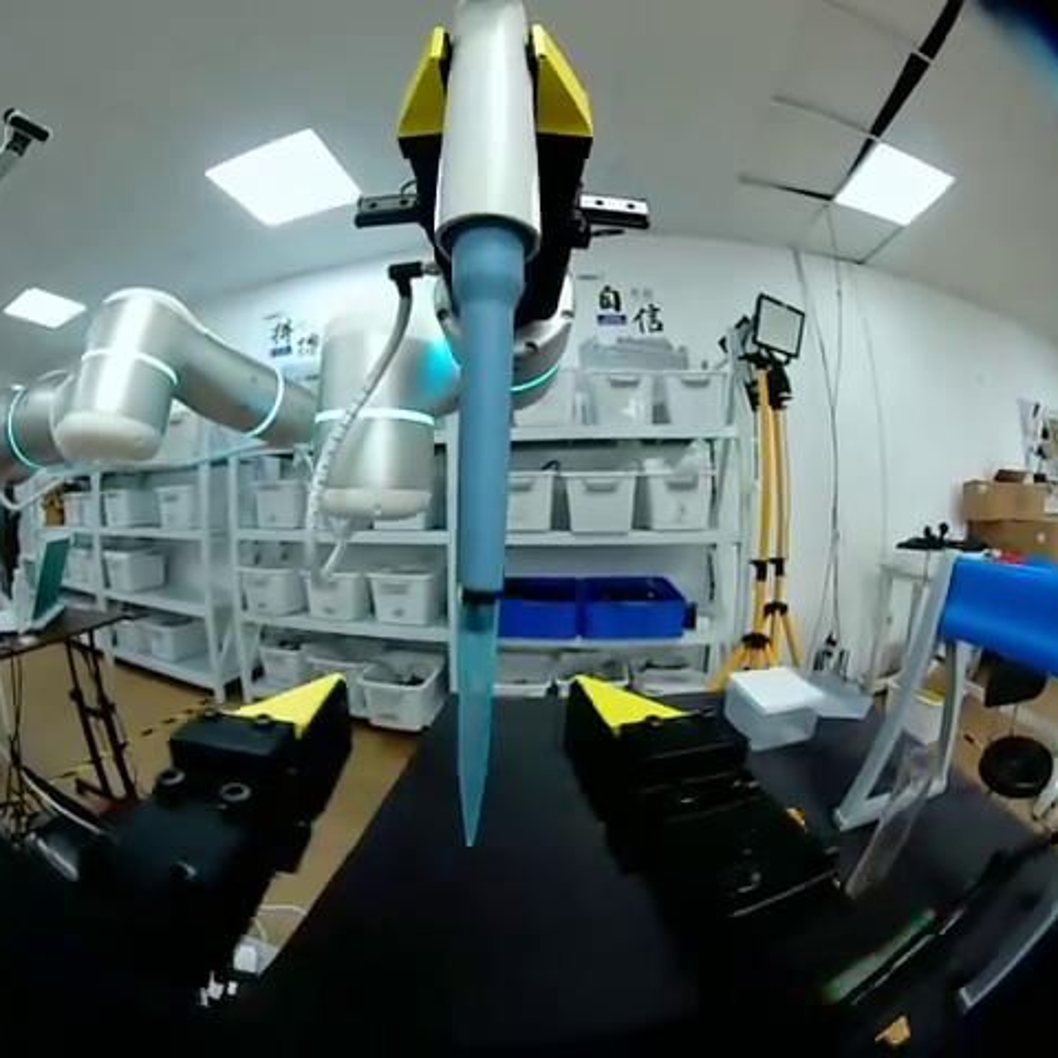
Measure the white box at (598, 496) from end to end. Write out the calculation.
True size ~ 22.7 cm
Edges: (598, 472), (598, 532)
Size in the image = 532 - 472 = 60 px
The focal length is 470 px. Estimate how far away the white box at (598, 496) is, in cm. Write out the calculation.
Depth = focal length * true size / size in the image = 470 * 22.7 / 60 = 177.8 cm
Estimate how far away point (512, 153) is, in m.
0.084
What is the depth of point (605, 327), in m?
2.254
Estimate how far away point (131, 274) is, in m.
2.257
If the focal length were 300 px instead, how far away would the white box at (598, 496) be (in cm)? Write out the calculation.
Depth = focal length * true size / size in the image = 300 * 22.7 / 60 = 113.5 cm
